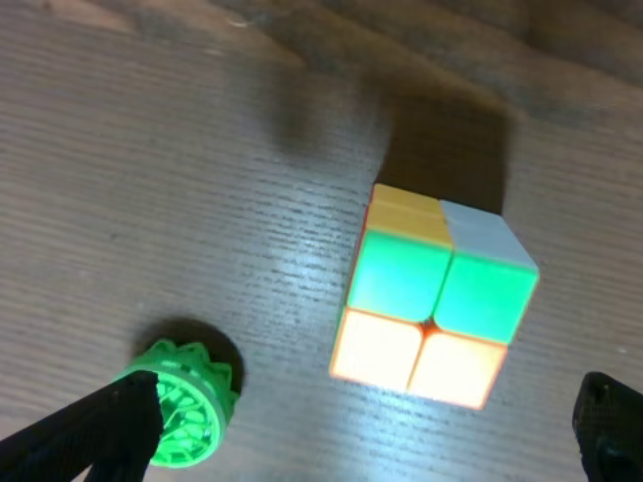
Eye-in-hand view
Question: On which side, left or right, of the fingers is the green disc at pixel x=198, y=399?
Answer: left

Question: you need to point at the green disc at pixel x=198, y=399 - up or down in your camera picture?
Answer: down

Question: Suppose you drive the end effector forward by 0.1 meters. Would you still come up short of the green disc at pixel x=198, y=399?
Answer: no

